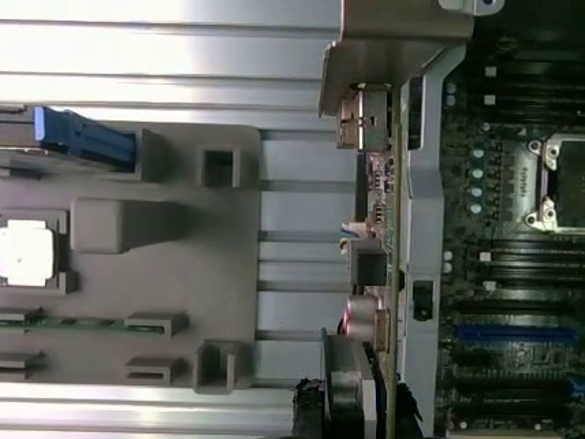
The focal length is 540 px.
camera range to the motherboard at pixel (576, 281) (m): 0.40
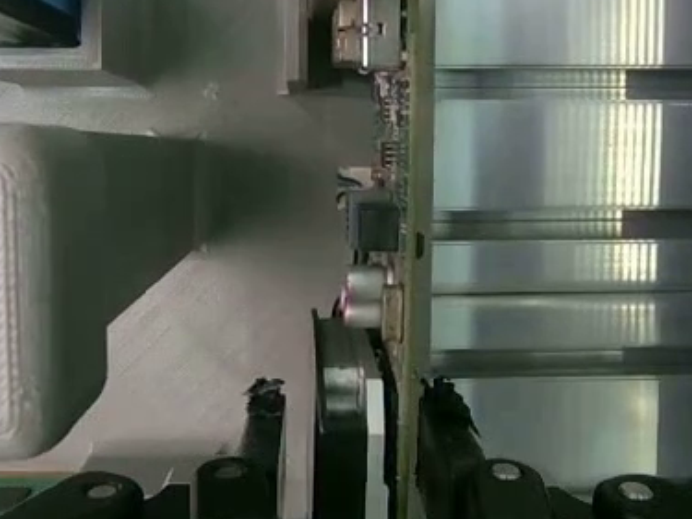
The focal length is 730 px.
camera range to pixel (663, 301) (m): 0.21
